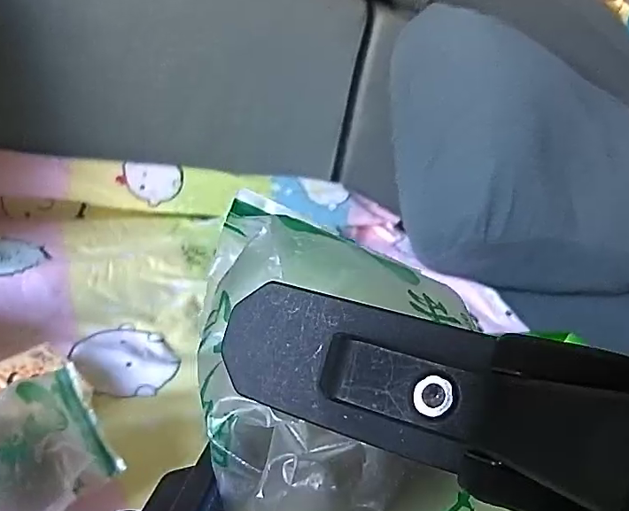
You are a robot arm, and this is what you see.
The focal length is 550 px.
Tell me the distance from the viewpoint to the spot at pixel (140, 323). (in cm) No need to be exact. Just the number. 40
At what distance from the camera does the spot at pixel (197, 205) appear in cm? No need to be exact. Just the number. 59
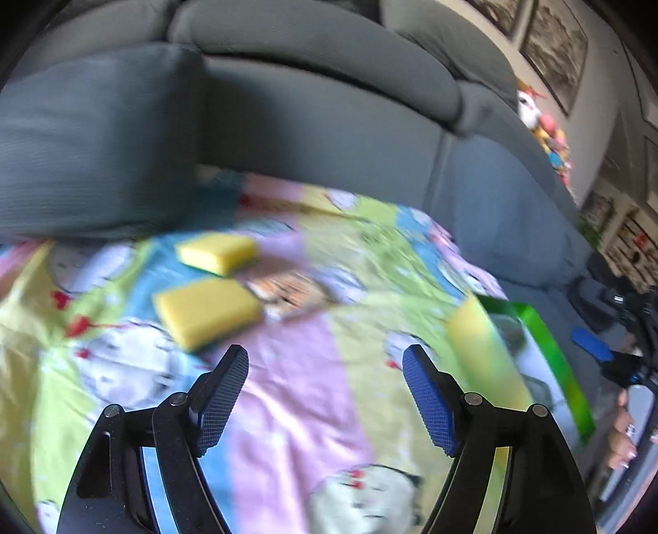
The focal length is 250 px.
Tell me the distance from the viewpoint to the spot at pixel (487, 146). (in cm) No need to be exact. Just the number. 47
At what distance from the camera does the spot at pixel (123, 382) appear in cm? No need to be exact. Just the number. 15
